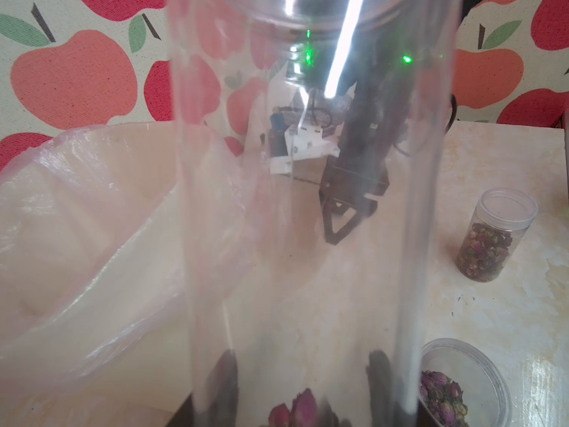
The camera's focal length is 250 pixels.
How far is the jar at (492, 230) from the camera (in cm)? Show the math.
Actual size: about 12.5 cm
Opposite edges: (465, 275), (518, 190)
Size in pixels = sqrt((518 - 465)^2 + (275 - 190)^2) = 100 px
Distance from the camera = focal length * actual size / size in pixels = 250 * 12.5 / 100 = 31.2 cm
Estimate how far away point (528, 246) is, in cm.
37.5
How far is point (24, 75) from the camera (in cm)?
38.9
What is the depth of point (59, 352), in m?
0.127
